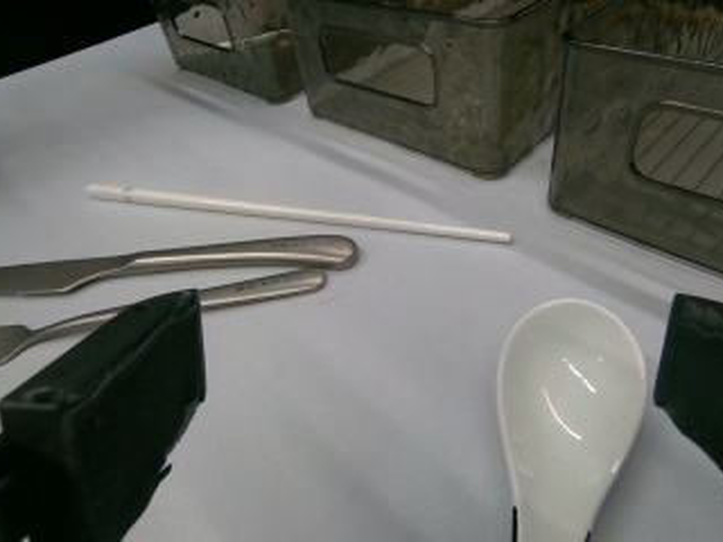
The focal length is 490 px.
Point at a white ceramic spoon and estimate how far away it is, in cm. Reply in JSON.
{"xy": [570, 382], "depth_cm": 14.8}
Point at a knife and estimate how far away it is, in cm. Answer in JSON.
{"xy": [308, 251], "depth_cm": 22.1}
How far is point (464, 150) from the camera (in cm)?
24.5
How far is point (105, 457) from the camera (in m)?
0.063
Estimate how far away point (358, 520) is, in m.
0.140
